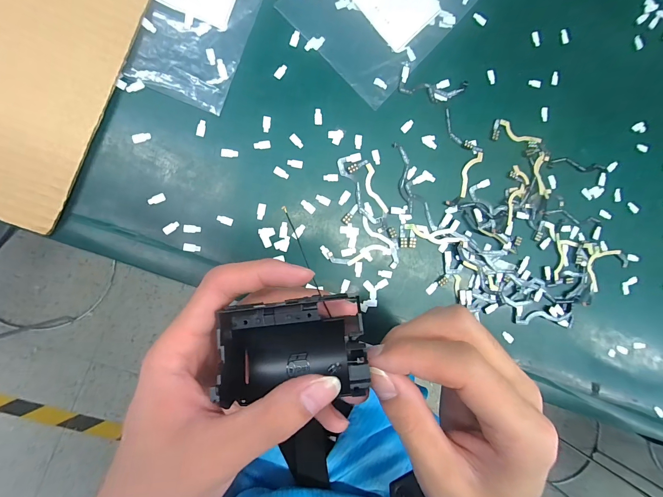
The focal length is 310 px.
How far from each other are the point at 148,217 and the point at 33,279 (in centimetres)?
87.1

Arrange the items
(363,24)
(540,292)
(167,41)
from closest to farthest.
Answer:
(167,41) < (363,24) < (540,292)

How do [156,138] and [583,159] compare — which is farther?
[583,159]

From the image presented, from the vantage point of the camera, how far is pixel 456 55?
242 mm

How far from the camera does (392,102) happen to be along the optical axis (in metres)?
0.23

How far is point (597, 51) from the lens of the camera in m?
0.26

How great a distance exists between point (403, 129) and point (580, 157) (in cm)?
15.5

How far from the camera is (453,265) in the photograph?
0.24m

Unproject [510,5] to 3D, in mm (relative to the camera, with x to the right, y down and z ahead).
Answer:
(141, -192, 248)

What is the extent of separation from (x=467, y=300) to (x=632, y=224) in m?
0.17

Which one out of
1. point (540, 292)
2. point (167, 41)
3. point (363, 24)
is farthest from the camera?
point (540, 292)

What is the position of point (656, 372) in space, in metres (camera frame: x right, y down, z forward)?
(0.282, 0.108, 0.273)

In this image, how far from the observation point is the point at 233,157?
0.22m

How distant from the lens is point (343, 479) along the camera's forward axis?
0.33 meters

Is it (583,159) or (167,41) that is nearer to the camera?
(167,41)

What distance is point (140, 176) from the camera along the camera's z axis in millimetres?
206

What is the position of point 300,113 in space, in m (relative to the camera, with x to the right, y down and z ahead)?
(-0.022, -0.096, 0.223)

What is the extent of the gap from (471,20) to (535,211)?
0.16m

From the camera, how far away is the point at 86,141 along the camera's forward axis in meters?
0.20

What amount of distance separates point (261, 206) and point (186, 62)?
10.7cm

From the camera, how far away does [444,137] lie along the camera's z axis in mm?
242

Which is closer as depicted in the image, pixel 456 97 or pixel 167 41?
pixel 167 41

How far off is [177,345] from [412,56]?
0.814 feet
